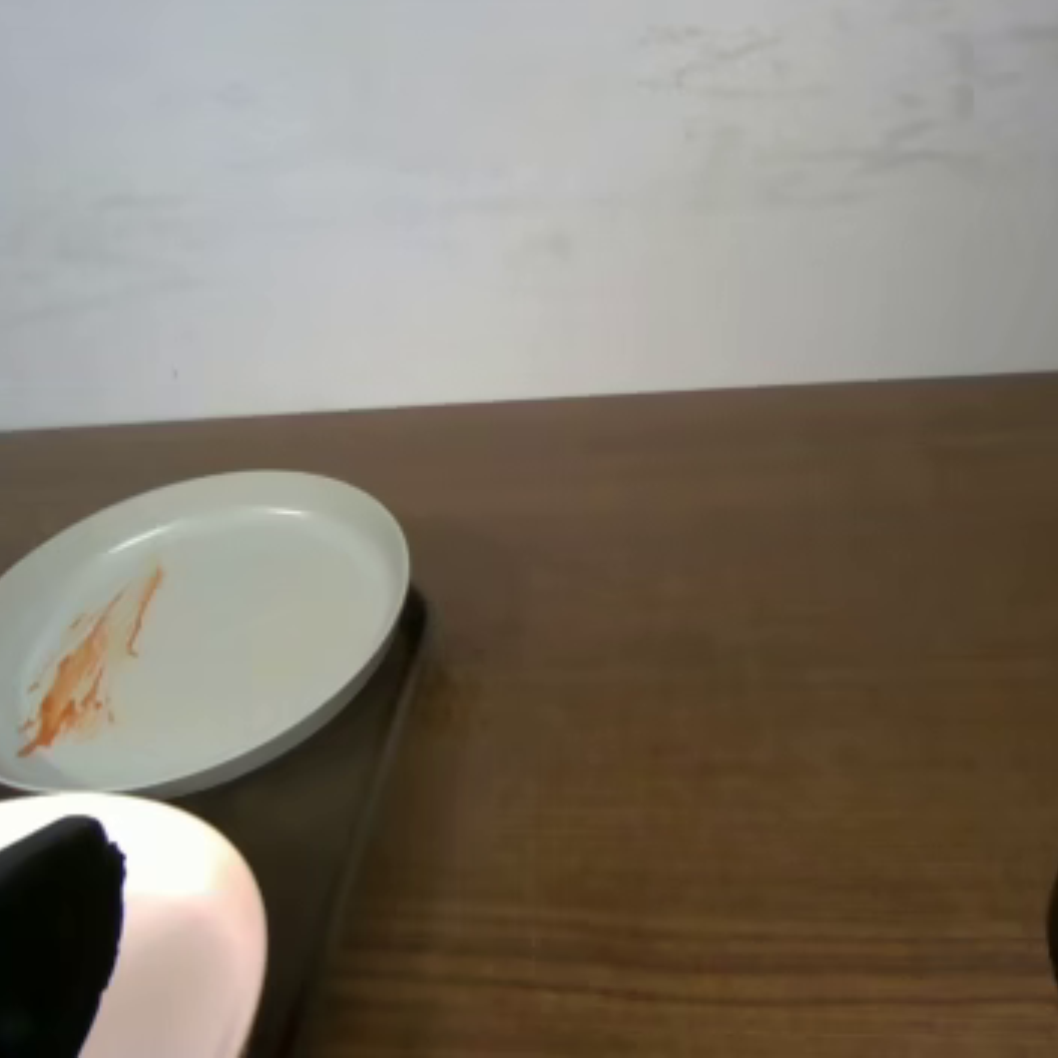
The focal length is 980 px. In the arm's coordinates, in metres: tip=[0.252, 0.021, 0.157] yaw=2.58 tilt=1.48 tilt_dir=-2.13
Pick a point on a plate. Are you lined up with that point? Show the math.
Plate: pixel (172, 641)
Where the gripper would land if it went straight down: below the image
Error right in the image ≈ -0.189 m
Error up in the image ≈ 0.264 m
Image right, in the arm's axes = (cos(yaw), sin(yaw)) = (cos(2.58), sin(2.58)) = (-0.846, 0.533)
Image up, in the arm's axes = (-sin(yaw), cos(yaw)) = (-0.533, -0.846)
Move = error right × image right + error up × image up = -0.189 × (-0.846, 0.533) + 0.264 × (-0.533, -0.846) = (0.019, -0.324) m
New position = tip + move = (0.252, 0.021) + (0.019, -0.324) = (0.271, -0.303) m
Length of the move = √(0.019² + (-0.324)²) = 0.325 m
Lined up (within 0.02 m)? 0.325 ≥ 0.02, so no
